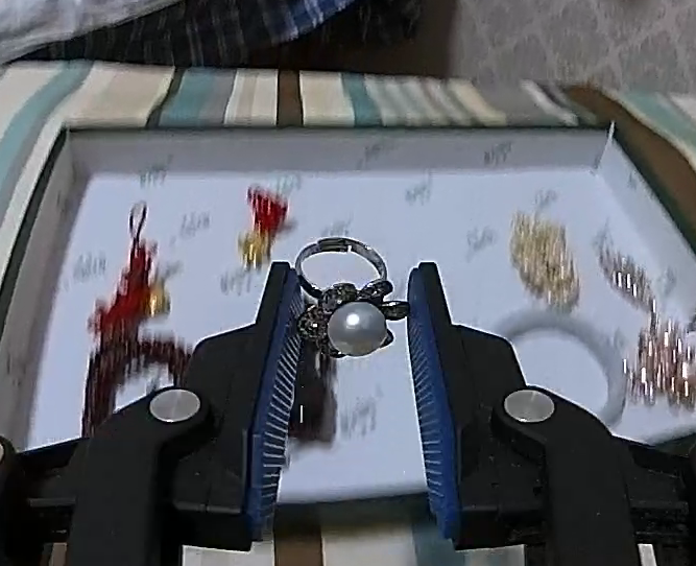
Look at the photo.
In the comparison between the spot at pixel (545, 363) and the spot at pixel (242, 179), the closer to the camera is the spot at pixel (545, 363).
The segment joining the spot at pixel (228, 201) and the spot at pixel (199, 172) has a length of 2.7 cm.
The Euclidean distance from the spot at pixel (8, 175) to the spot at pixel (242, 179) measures 14.1 cm.
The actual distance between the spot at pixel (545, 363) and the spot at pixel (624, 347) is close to 4.6 cm.
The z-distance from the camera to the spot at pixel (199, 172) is 35.4 cm.
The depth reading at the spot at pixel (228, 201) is 34.5 cm.
